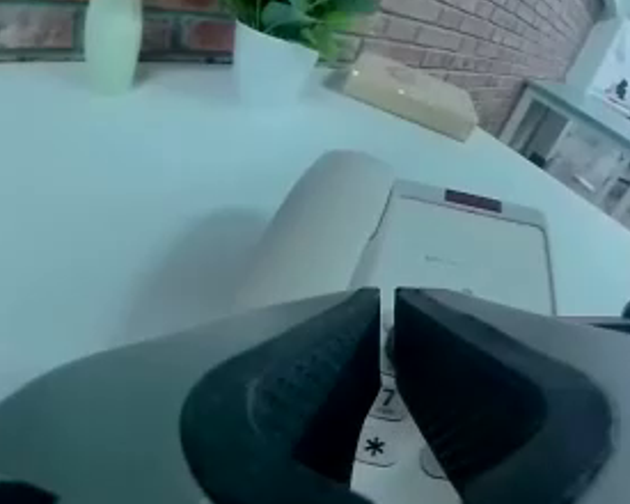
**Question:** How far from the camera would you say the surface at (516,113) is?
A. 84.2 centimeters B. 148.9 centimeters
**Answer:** B.

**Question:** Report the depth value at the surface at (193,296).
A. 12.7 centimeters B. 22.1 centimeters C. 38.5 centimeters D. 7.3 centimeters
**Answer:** B.

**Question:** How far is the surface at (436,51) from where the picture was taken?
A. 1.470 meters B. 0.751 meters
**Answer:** B.

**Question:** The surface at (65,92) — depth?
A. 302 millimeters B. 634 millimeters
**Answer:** A.

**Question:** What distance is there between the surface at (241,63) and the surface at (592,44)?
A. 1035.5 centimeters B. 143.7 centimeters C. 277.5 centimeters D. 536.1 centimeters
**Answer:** C.

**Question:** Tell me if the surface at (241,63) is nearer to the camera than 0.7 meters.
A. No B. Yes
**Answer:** B.

